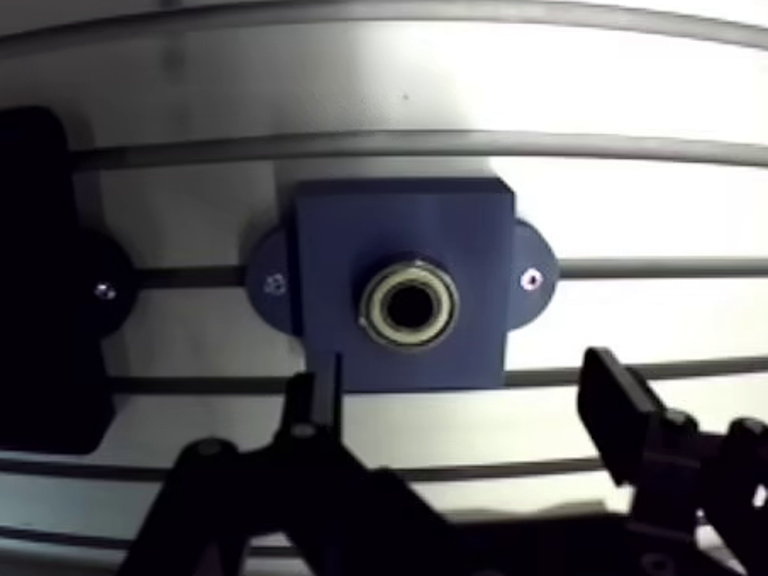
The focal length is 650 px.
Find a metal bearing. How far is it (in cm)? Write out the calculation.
Position in the image: (407, 305)
Edge pixels: (364, 289), (454, 319)
Size in pixels = sqrt((454 - 364)**2 + (319 - 289)**2) = 95 px
Physical size ~ 3.4 cm
Distance = focal length * physical size / size in pixels = 650 * 3.4 / 95 = 23.3 cm
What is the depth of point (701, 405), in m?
0.277
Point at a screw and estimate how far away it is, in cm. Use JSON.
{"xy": [531, 276], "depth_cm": 24.3}
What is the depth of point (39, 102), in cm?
22.3
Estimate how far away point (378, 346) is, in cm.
23.7
